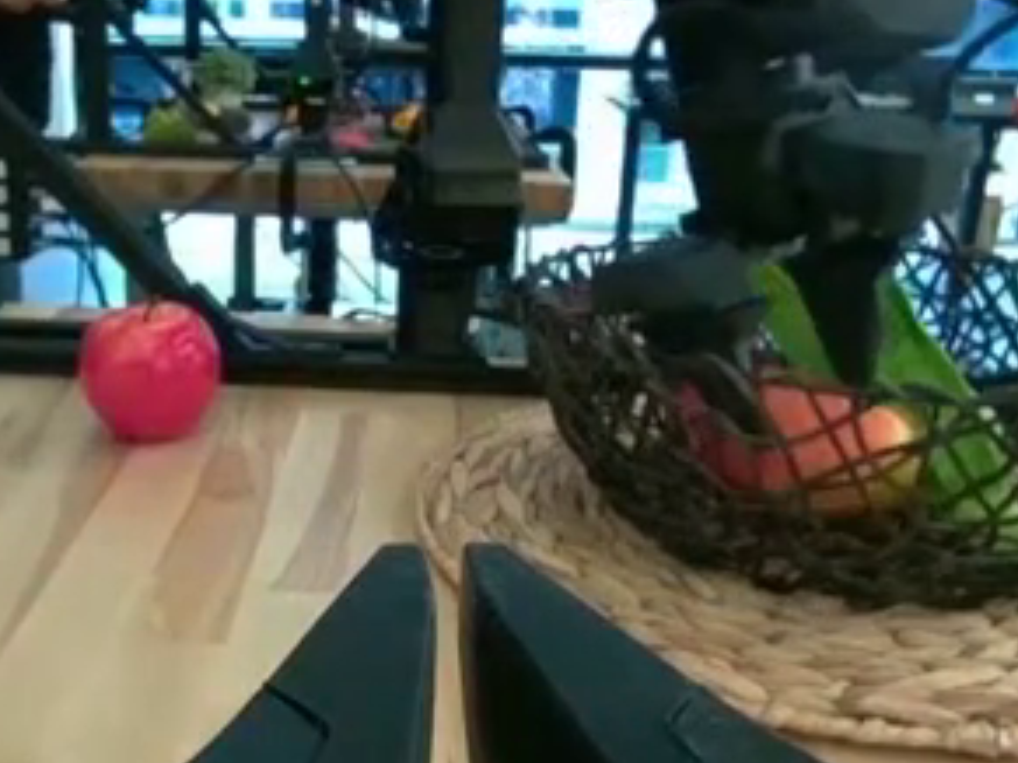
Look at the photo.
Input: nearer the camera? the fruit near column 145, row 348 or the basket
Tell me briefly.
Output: The basket is closer.
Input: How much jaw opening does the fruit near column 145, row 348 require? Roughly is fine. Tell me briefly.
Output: That'd be about 8 cm.
